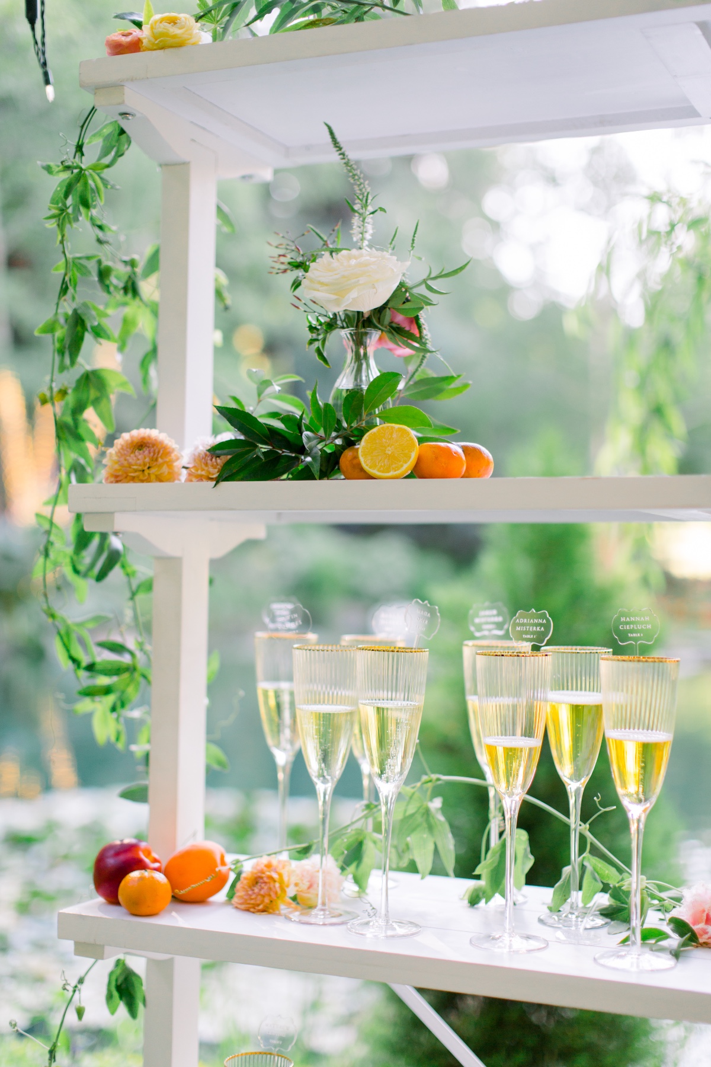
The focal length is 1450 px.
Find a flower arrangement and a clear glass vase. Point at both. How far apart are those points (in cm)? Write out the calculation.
Flower arrangement: at (364, 325), depth ≈ 123.4 cm
Clear glass vase: at (356, 364), depth ≈ 124.5 cm
Offset in the image plane ≈ 3.2 cm
Depth offset = 124.5 - 123.4 = 1.1 cm
Total distance = √(offset in the image plane² + depth offset²) = √(3.2² + 1.1²) = 3.4 cm
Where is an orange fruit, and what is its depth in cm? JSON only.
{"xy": [197, 871], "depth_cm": 125.7}
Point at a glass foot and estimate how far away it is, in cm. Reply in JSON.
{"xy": [636, 960], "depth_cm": 111.6}
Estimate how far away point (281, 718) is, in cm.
136.8
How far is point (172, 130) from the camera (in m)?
1.290
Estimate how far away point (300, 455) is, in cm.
121.2
